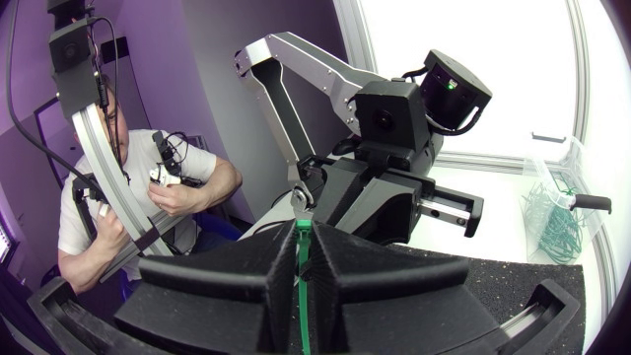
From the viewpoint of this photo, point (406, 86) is 13.6 centimeters away.
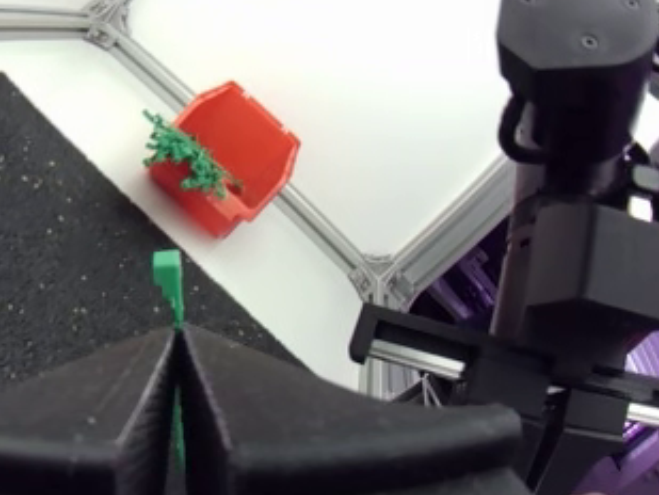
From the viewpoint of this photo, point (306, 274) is 74.7 centimeters away.
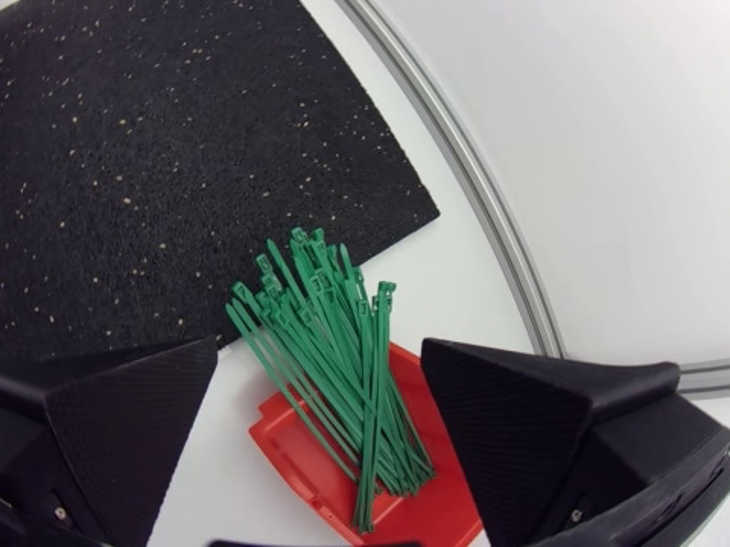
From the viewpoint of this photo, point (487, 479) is 7.0 centimeters away.
